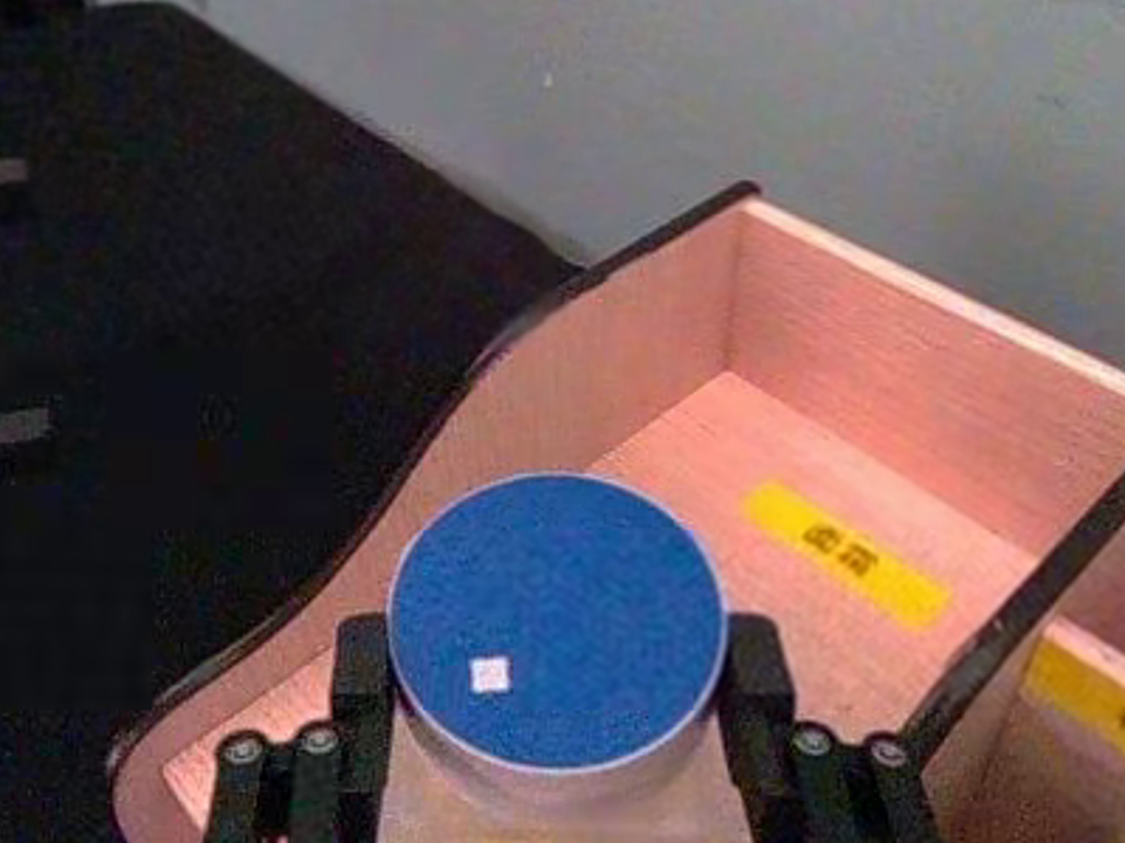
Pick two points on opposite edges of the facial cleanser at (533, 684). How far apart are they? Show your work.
True size ≈ 4.0 cm
Endpoints: (402, 686), (715, 682)
Size in pixels = √((715 - 402)² + (686 - 682)²) = 313 px
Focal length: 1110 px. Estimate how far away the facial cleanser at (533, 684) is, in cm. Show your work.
Distance from the camera = focal length × true size / size in pixels = 1110 × 4.0 / 313 = 14.2 cm
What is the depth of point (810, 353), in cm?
27.7
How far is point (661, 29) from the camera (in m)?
0.398
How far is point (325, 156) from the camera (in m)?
0.584
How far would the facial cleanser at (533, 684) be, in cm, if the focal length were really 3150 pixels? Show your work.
Distance from the camera = focal length × true size / size in pixels = 3150 × 4.0 / 313 = 40.3 cm
